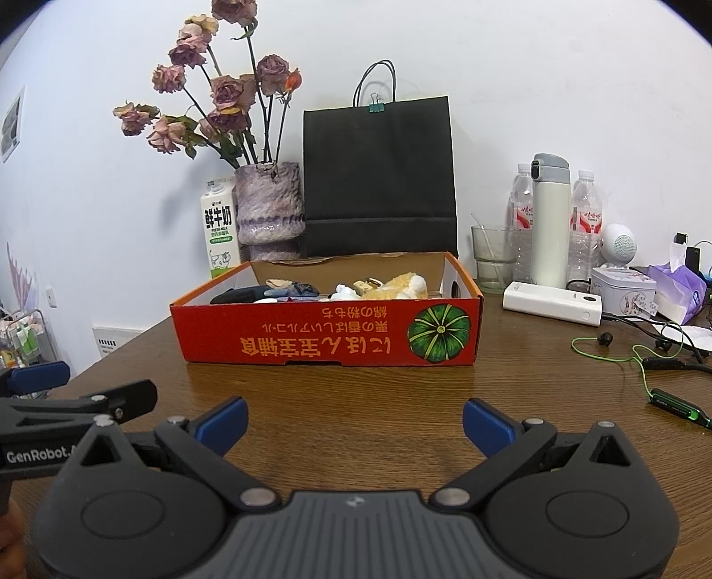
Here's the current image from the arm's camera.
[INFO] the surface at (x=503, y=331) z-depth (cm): 38
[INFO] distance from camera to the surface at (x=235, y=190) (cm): 59
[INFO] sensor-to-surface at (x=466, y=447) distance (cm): 21
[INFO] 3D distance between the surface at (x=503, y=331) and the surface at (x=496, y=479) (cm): 36
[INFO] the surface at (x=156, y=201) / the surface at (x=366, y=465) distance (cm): 86
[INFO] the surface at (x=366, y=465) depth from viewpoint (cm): 20
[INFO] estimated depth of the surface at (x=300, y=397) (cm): 28
